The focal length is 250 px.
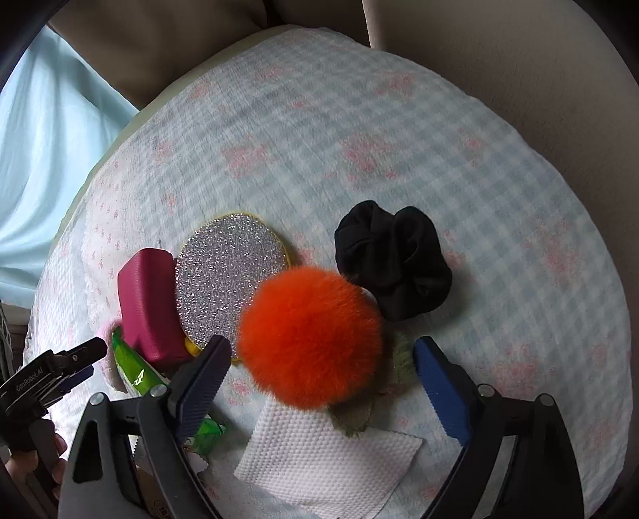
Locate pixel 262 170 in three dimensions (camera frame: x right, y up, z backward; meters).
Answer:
(-0.050, 0.091, -0.198)

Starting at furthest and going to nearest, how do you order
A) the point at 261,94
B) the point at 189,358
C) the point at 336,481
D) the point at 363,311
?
the point at 261,94 → the point at 189,358 → the point at 336,481 → the point at 363,311

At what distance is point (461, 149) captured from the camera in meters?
0.155

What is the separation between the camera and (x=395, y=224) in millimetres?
113

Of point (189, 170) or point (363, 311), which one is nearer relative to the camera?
point (363, 311)

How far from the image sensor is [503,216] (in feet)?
0.452

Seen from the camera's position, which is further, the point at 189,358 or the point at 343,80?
the point at 343,80

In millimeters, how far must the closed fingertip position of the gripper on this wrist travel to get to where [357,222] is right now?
70

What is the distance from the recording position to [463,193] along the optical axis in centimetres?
15.0

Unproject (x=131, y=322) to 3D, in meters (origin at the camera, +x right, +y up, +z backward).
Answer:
(-0.161, -0.042, -0.162)

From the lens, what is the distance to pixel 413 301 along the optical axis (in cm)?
11.5

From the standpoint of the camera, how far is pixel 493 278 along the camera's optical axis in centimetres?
13.5

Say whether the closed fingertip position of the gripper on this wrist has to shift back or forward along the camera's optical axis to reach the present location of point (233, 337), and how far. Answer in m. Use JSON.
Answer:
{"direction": "forward", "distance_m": 0.028}

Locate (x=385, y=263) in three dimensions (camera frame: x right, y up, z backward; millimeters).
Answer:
(32, 5, -116)

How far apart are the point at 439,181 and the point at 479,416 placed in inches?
6.16

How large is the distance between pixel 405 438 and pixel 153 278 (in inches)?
8.88

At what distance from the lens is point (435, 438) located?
123mm

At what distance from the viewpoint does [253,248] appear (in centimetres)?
16.6

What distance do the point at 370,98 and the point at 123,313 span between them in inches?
12.14

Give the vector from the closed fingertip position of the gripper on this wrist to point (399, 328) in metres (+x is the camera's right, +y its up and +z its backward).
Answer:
(0.049, 0.002, -0.017)

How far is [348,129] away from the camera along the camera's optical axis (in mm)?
185

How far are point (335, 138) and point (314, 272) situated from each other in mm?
132

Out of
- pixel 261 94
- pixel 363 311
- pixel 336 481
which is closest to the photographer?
pixel 363 311

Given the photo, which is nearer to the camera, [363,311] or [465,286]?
[363,311]

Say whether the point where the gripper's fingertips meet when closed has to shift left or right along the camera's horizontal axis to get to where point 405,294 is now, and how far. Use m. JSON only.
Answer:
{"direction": "right", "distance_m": 0.040}

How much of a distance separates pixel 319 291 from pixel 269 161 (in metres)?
0.146

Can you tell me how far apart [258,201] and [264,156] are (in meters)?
0.047
